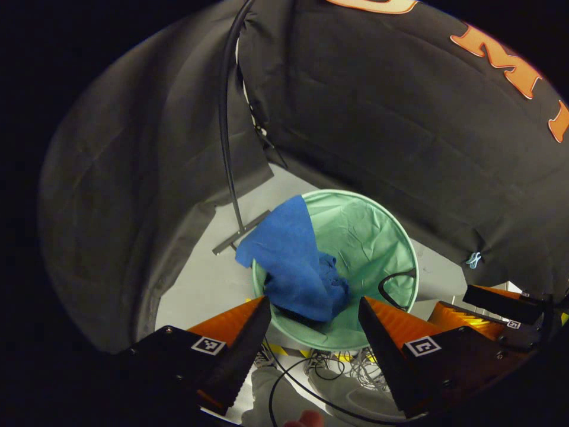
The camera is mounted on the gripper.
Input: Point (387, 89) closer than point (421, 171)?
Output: yes
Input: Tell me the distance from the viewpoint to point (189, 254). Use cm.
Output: 58.2
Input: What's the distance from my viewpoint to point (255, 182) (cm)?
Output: 71.6
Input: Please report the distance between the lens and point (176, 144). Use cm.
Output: 41.4
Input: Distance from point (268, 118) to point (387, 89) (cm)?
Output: 41.7
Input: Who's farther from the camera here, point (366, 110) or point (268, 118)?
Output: point (268, 118)
